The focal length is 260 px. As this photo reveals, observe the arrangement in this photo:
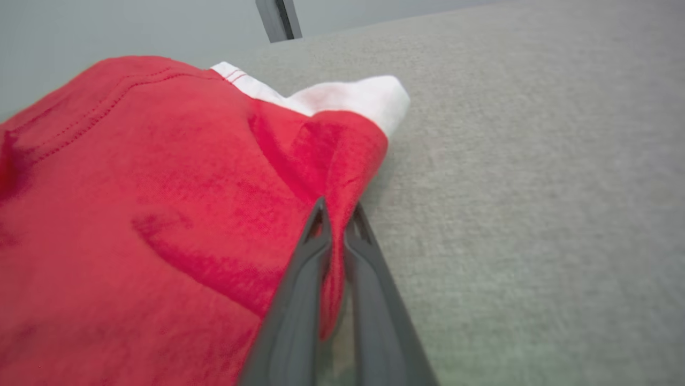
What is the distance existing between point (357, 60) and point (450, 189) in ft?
0.462

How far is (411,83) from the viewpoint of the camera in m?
0.171

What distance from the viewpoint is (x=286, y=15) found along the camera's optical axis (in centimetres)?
53.1

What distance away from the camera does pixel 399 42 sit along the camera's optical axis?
0.715ft

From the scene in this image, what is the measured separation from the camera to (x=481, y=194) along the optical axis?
0.112 m

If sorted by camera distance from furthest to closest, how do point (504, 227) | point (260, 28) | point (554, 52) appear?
point (260, 28) → point (554, 52) → point (504, 227)

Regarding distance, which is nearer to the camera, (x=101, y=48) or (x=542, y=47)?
(x=542, y=47)

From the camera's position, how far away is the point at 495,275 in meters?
0.093

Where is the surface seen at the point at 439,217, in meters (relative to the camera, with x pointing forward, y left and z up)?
(0.109, -0.041, -0.012)

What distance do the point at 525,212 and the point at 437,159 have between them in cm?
4.3

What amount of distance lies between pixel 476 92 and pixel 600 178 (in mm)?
77

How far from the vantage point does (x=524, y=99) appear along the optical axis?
0.476 ft

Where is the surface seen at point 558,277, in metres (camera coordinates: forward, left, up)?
(0.089, -0.076, -0.031)

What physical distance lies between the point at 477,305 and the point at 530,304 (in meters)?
0.017

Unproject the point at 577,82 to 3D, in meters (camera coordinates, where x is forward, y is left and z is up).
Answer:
(0.148, -0.139, 0.062)

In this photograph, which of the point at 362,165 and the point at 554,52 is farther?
the point at 554,52

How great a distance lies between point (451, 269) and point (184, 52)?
0.695 metres

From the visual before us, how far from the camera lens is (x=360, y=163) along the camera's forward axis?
0.321ft

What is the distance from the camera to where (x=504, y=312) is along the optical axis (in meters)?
0.086

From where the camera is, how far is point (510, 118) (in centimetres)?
13.7

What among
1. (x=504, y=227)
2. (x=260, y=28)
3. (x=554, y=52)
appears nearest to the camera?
(x=504, y=227)

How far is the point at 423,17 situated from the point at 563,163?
196 millimetres

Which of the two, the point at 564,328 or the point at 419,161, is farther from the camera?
the point at 419,161
